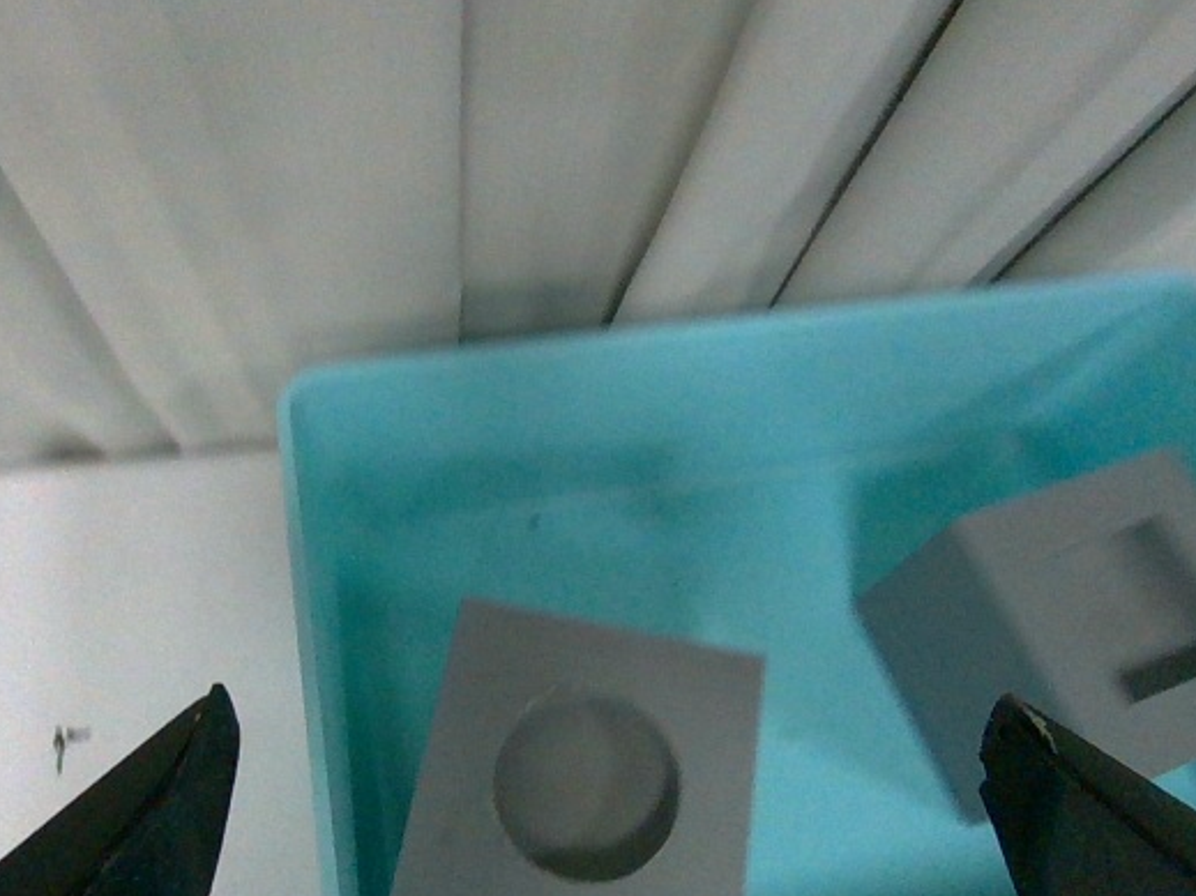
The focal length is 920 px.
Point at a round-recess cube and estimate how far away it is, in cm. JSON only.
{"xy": [473, 869], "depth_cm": 23.4}
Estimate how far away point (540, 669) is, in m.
0.257
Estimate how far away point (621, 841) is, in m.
0.246
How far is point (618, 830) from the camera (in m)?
0.248
